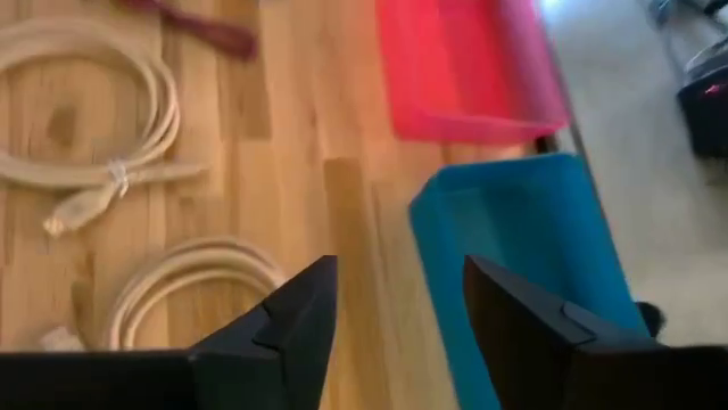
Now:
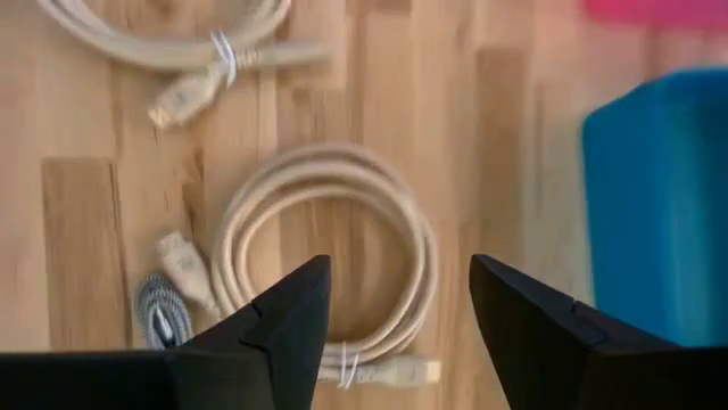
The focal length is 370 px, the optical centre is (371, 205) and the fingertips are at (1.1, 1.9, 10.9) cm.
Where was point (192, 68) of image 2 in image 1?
[88, 186]
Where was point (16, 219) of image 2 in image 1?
out of view
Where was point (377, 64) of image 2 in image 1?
[248, 175]
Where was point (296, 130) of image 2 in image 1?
[182, 229]
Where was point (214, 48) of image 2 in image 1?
[109, 169]
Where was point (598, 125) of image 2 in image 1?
[415, 209]
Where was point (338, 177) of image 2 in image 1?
[221, 262]
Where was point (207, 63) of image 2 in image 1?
[102, 181]
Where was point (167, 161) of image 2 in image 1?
[59, 263]
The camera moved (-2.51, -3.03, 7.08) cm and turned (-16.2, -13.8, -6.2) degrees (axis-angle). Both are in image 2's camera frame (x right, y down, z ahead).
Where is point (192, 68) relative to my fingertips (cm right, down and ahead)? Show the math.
Same point in image 1: (88, 186)
Lens distortion: small, but the shift is too small to rely on once the turn is undone
Depth ≈ 20.3 cm
Right of the camera ≈ -10.0 cm
Down from the camera ≈ -7.6 cm
From the fingertips = (right, down, depth) - fingertips = (-10.0, -7.6, 20.3) - (1.1, 1.9, 10.9) = (-11.1, -9.5, 9.4) cm
If I closed now, would that point be between the fingertips? no
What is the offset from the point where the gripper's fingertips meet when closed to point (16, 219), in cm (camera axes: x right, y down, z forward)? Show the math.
Same point in image 1: out of view, so can't triangulate
Depth ≈ 20.8 cm
Right of the camera ≈ -20.3 cm
Down from the camera ≈ 0.8 cm
From the fingertips = (right, down, depth) - fingertips = (-20.3, 0.8, 20.8) - (1.1, 1.9, 10.9) = (-21.4, -1.1, 9.9) cm
If I closed now, would that point be between the fingertips? no
